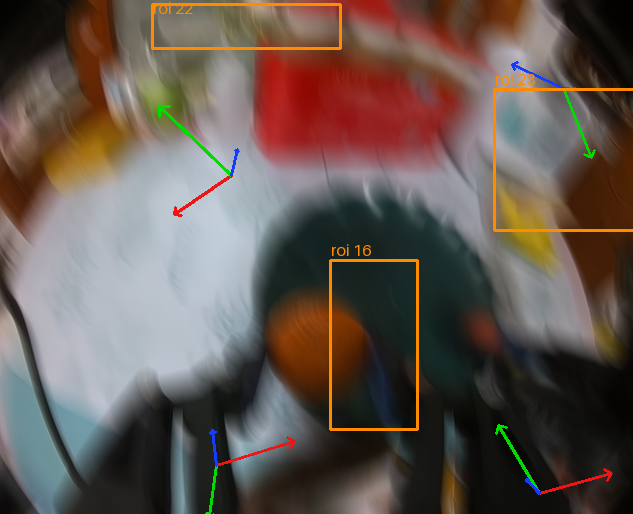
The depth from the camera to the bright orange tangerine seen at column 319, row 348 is 94 mm.
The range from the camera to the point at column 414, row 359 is 191 mm.
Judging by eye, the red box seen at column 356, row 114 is 242 mm from the camera.
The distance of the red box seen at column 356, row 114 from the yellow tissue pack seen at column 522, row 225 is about 268 mm.
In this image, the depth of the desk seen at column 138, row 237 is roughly 217 mm.
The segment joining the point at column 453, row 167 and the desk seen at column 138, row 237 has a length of 489 mm.
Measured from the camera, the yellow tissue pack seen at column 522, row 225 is 242 mm away.
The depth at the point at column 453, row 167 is 360 mm.
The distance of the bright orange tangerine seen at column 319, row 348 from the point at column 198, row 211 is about 218 mm.
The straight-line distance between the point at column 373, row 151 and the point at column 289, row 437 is 348 mm.
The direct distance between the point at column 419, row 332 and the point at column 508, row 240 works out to 210 mm.
